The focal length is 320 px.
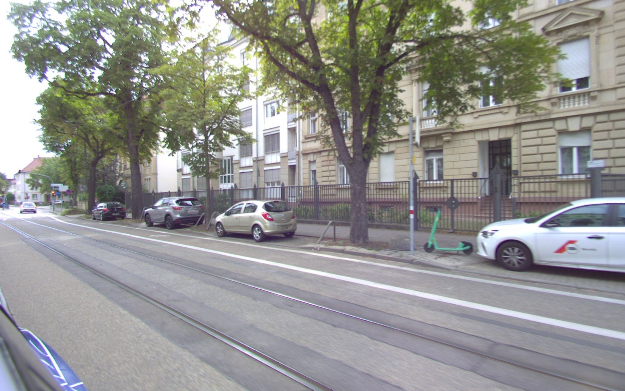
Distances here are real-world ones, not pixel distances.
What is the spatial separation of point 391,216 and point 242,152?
21.5 m

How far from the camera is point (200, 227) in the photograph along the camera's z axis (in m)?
15.7

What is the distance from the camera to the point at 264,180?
28.6m

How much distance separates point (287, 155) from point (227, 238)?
14287 mm

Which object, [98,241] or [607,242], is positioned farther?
[98,241]

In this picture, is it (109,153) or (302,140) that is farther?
(109,153)

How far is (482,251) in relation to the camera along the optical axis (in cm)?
762

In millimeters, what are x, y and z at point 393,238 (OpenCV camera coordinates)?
(2885, 1441, 10971)

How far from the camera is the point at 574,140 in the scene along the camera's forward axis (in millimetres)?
14108

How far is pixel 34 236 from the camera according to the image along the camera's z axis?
1402 centimetres

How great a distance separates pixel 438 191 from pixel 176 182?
131 feet

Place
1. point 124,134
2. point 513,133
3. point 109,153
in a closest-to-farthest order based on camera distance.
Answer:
point 513,133 → point 124,134 → point 109,153

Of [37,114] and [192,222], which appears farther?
[37,114]

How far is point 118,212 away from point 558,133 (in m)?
28.5

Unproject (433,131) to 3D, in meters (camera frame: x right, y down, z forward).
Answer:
(6.86, -3.36, 17.77)

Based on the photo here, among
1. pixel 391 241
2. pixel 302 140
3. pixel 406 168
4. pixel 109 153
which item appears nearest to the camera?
pixel 391 241

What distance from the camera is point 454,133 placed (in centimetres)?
1750

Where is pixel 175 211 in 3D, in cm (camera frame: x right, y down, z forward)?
(-673, 87, 1649)

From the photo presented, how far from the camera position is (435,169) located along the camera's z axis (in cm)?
2000

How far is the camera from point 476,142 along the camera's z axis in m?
16.7

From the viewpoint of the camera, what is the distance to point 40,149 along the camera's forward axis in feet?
123

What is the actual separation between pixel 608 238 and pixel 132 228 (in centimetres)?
2022

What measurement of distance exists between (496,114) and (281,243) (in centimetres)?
1274
